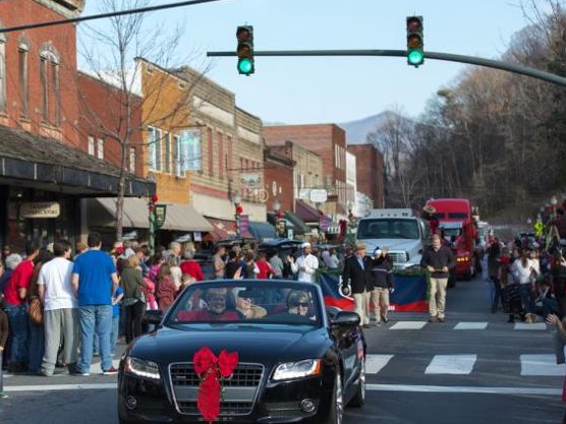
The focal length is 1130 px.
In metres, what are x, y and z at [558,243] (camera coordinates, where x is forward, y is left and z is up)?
(31.81, -7.75, -0.89)

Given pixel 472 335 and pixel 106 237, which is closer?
pixel 472 335

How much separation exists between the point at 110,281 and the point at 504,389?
536cm

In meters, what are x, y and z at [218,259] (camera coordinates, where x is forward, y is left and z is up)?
(25.10, 1.44, -1.07)

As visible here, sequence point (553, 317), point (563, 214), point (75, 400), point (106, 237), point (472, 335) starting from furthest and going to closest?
point (563, 214) → point (106, 237) → point (472, 335) → point (75, 400) → point (553, 317)

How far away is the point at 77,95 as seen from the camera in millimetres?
34934

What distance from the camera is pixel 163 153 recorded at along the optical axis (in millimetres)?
44691

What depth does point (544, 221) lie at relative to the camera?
80.1m

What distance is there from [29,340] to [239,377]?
24.7 feet

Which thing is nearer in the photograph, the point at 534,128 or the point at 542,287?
the point at 542,287

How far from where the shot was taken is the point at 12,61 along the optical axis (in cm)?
2999

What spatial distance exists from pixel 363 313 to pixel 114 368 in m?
8.98

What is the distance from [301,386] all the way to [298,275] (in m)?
17.4

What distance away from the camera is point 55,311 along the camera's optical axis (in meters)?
15.2

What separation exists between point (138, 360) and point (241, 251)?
17.4 meters

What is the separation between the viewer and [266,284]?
1125 cm

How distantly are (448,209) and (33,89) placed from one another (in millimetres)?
21776

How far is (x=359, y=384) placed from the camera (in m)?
11.8

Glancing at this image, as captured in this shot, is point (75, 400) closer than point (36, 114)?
Yes

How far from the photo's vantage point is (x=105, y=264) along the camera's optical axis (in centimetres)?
1500

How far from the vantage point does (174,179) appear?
46307 mm

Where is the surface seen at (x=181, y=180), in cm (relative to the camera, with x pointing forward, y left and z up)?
(4737, 426, 133)

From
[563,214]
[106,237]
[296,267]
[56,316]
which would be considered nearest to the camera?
[56,316]
